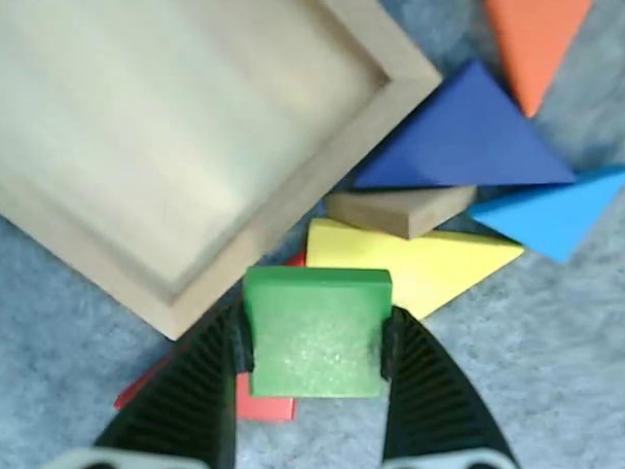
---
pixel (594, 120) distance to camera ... 134 millimeters
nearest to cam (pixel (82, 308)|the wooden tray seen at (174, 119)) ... the wooden tray seen at (174, 119)
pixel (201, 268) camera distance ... 155 millimeters
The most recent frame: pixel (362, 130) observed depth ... 130 millimeters
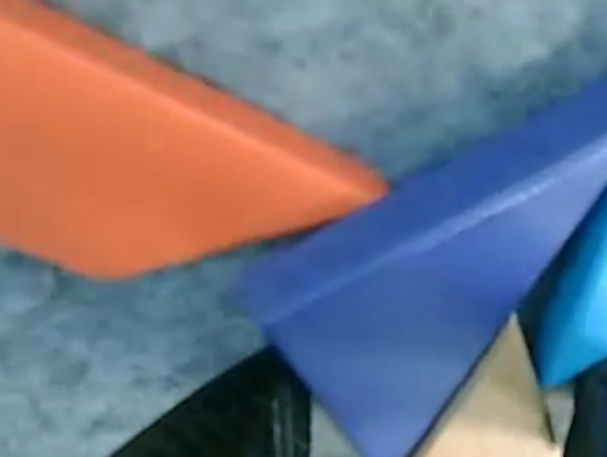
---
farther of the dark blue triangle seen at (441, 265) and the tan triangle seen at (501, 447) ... the tan triangle
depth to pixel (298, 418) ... 112 millimeters
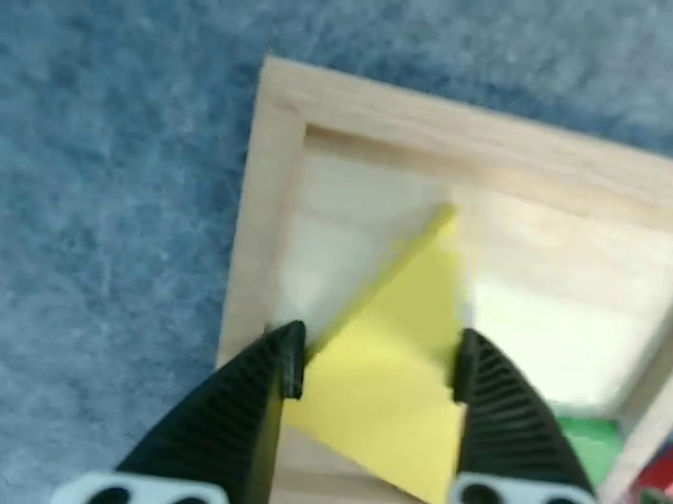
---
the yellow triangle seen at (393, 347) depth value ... 113 millimeters
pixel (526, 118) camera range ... 93 millimeters
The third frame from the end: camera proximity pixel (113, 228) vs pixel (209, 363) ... pixel (209, 363)
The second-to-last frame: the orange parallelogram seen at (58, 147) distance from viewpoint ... 89 millimeters
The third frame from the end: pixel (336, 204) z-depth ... 145 millimeters
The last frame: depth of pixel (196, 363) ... 123 millimeters
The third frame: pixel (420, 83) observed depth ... 90 millimeters
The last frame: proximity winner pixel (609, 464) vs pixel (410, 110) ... pixel (410, 110)
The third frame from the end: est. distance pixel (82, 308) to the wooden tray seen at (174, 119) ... 78 millimeters
